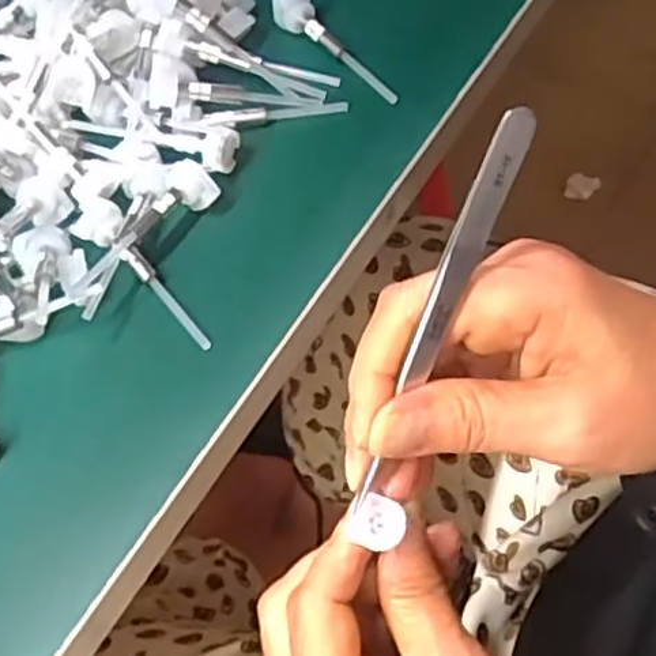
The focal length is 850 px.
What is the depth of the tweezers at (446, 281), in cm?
24.3
